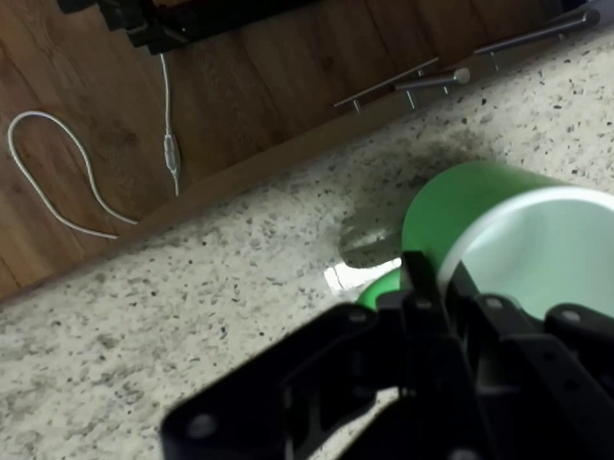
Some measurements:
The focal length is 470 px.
The spot at pixel (281, 59) and the spot at pixel (228, 297) differ in depth, and the closer of them is the spot at pixel (228, 297).
Between the spot at pixel (355, 283) and the spot at pixel (78, 146), the one that lies farther from the camera is the spot at pixel (78, 146).
Of the pair the spot at pixel (612, 252) and the spot at pixel (55, 164), the one farther out is the spot at pixel (55, 164).
The spot at pixel (287, 305) sits 23.7 cm from the camera.
The estimated distance from the spot at pixel (355, 283) to the spot at pixel (612, 252) is 11.5 cm.
